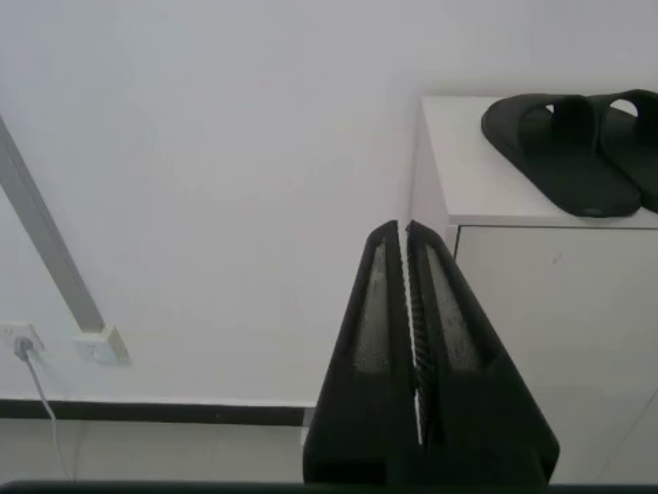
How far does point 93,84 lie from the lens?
47.9 cm

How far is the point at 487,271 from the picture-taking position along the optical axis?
29.1 cm

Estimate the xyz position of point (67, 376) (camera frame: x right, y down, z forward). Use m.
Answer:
(-0.442, 0.220, 0.784)

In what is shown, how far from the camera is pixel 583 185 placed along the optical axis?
275mm

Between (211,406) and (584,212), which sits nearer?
(584,212)

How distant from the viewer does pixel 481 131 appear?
37.1cm

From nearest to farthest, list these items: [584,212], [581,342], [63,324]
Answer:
[584,212] → [581,342] → [63,324]

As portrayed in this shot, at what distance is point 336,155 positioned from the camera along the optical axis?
0.508m

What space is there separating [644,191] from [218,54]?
0.394 meters

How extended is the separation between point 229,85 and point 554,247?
35.6 centimetres

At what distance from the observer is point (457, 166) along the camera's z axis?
0.314 meters

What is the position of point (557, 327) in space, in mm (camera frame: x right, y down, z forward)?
(174, 61, 325)

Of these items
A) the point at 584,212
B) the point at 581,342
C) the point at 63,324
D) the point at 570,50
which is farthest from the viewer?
the point at 63,324

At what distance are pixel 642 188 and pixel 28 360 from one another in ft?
2.842

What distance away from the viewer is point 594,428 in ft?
1.360

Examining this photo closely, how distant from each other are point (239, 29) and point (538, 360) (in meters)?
0.408

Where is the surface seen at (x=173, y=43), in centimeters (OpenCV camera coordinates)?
(-15.2, -20.0, 45.1)

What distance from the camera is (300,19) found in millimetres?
431

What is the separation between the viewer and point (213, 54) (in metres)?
0.453

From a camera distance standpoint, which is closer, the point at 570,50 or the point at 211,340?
the point at 570,50

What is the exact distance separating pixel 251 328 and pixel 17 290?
33.3 centimetres

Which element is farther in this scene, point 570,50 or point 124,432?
point 124,432

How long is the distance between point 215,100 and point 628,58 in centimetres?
42.8
